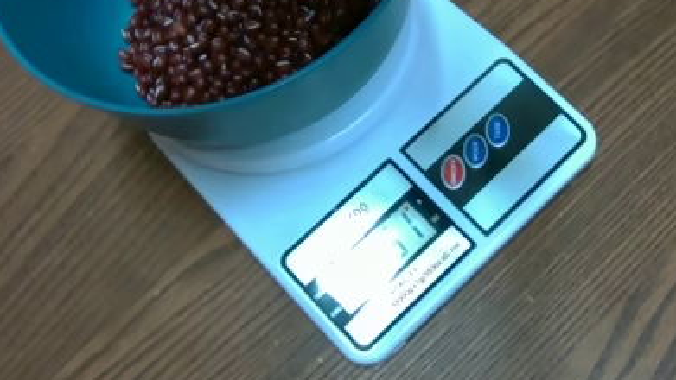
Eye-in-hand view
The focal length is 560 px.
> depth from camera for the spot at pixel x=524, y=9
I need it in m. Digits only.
0.293
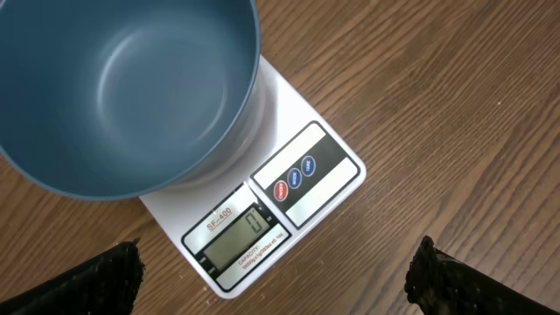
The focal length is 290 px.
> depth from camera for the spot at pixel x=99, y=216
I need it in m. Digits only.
0.251
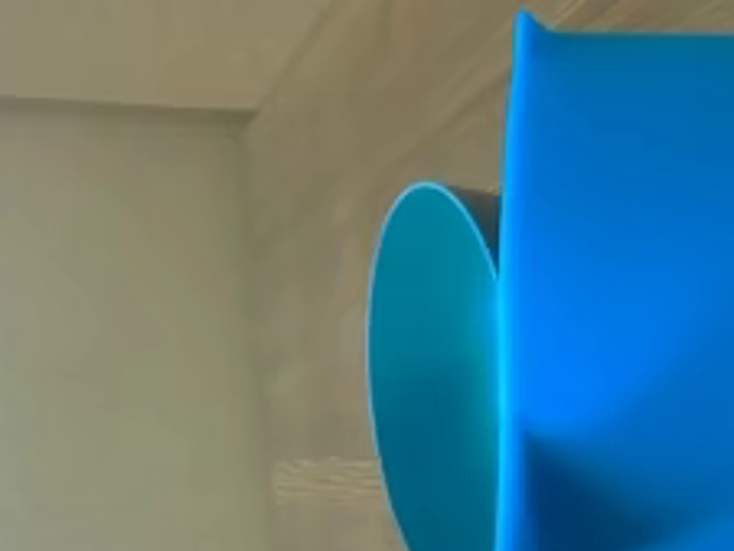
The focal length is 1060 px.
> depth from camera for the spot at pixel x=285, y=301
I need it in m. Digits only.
1.078
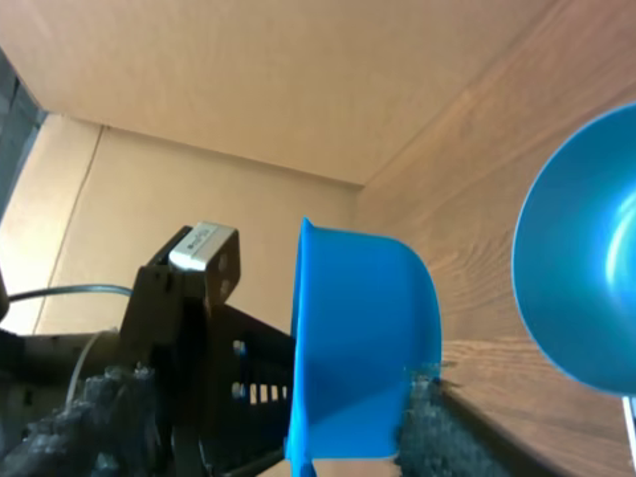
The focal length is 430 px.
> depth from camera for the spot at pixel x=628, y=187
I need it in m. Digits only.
0.310
